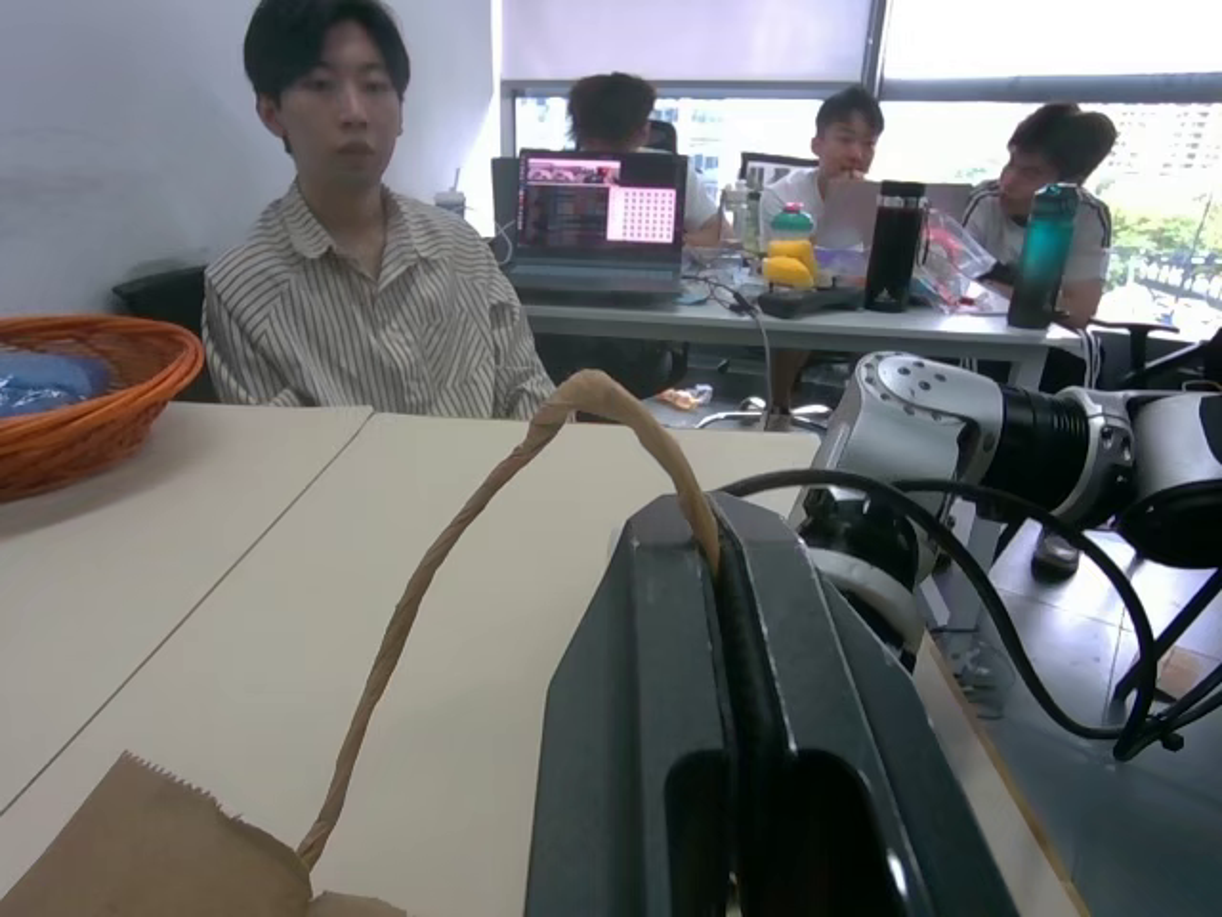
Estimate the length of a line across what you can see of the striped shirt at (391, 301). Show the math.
True size ≈ 41.4 cm
Endpoints: (207, 290), (520, 309)
Apparent size = sqrt((520 - 207)^2 + (309 - 290)^2) = 314 px
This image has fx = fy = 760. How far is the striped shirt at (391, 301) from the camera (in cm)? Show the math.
Distance from the camera = focal length * true size / apparent size = 760 * 41.4 / 314 = 100.2 cm
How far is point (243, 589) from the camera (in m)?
0.462
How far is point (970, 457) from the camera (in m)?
0.341
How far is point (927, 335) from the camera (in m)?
1.214
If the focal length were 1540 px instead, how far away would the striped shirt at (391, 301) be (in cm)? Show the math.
Distance from the camera = focal length * true size / apparent size = 1540 * 41.4 / 314 = 203.0 cm
